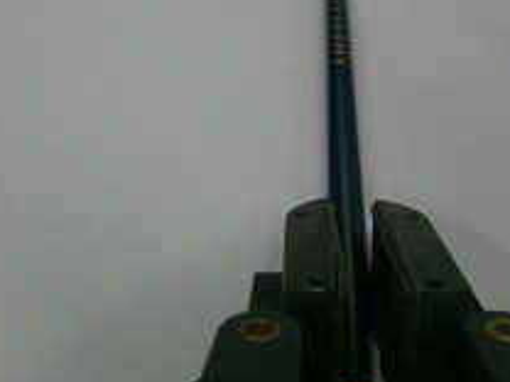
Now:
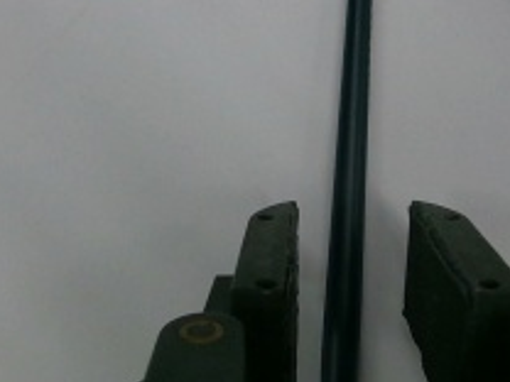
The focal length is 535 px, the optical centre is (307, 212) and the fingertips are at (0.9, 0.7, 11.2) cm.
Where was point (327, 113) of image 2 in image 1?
[316, 118]
